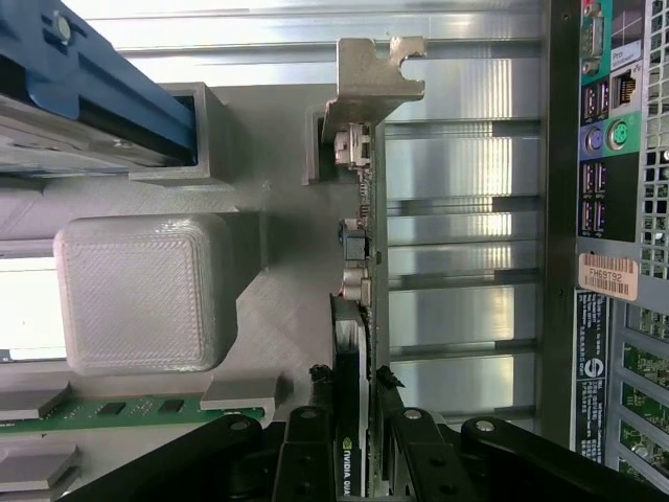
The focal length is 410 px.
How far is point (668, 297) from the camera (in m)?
0.15
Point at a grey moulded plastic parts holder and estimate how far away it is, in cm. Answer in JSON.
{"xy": [152, 284], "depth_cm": 7.1}
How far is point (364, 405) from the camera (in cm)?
13.8
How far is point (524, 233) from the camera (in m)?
0.22
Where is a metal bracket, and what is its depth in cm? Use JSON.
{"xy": [372, 88], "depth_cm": 10.6}
